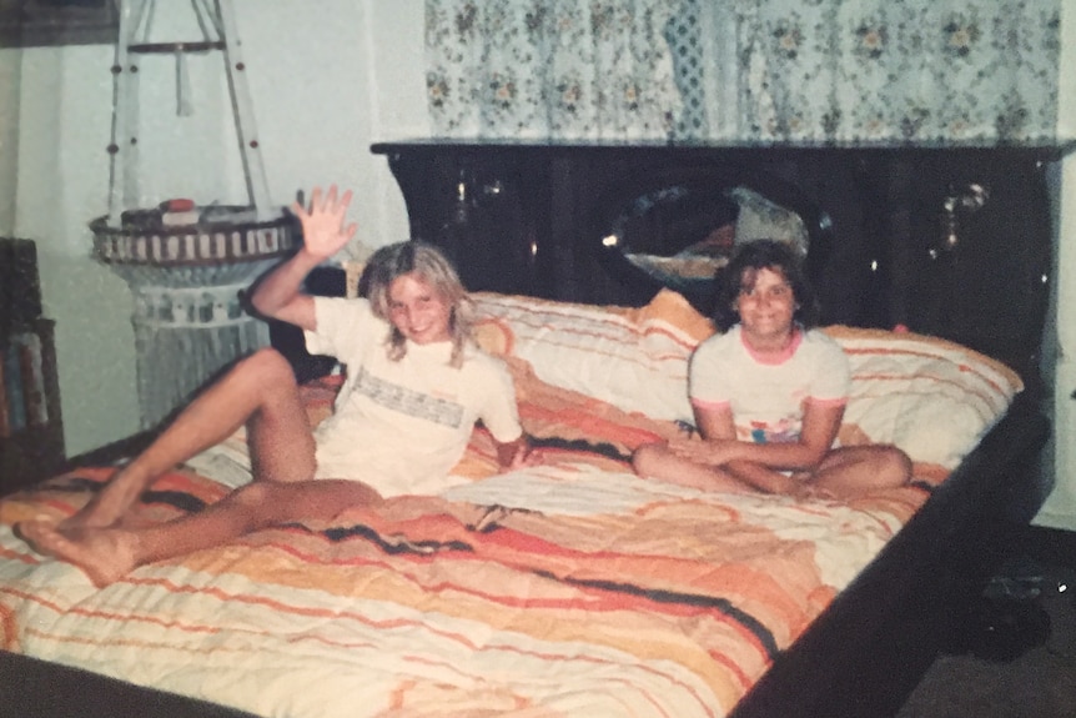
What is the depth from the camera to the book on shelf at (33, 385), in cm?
296.3
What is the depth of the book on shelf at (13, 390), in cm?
292.6
